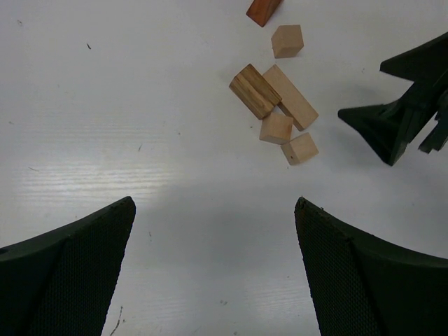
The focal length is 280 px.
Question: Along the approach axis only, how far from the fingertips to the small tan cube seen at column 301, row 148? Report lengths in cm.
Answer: 15.4 cm

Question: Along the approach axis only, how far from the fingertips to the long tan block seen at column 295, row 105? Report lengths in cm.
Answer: 21.1 cm

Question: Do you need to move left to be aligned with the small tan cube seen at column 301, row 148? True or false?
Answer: false

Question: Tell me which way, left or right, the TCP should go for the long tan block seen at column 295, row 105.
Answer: right

